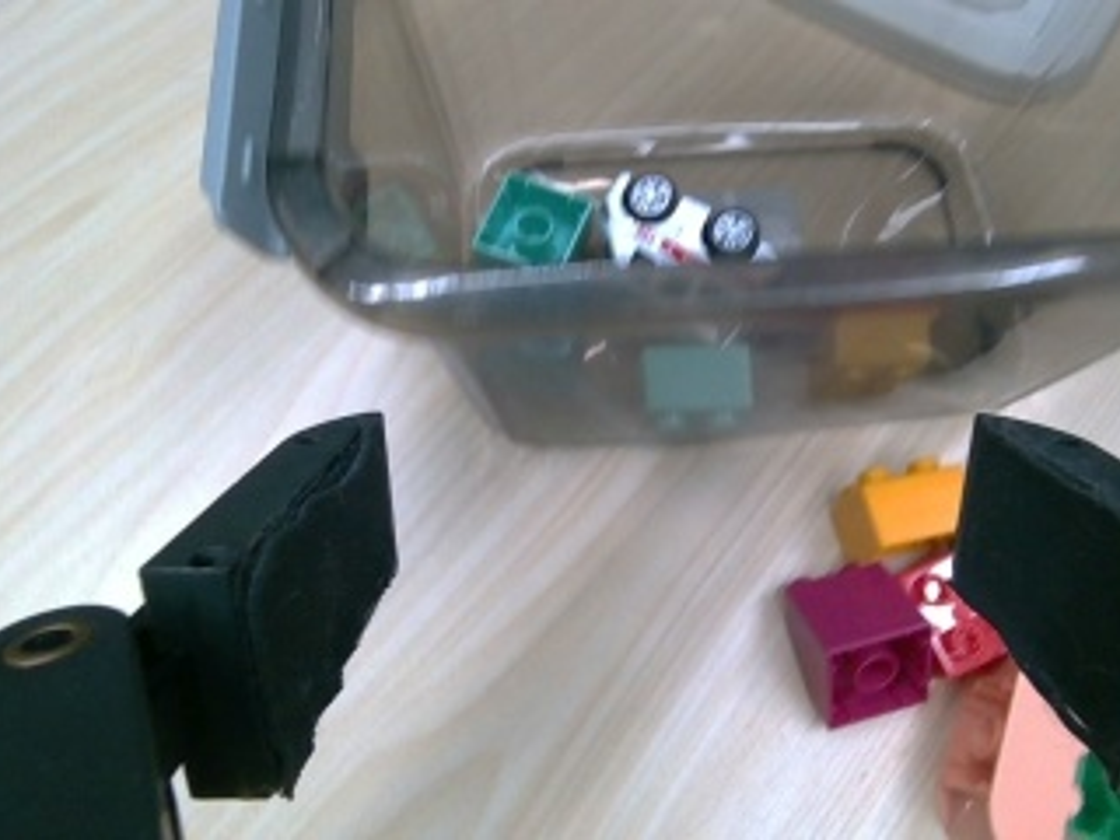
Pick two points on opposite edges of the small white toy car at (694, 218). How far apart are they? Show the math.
Physical size ≈ 4.5 cm
Opposite edges: (607, 218), (754, 218)
Size in the image = 754 − 607 = 147 px
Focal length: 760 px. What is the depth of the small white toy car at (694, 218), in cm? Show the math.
Distance from the camera = focal length × physical size ÷ size in the image = 760 × 4.5 ÷ 147 = 23.3 cm
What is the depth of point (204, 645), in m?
0.07
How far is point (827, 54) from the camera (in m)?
0.32
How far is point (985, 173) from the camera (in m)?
0.30
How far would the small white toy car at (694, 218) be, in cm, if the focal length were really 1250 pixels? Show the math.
Distance from the camera = focal length × physical size ÷ size in the image = 1250 × 4.5 ÷ 147 = 38.3 cm
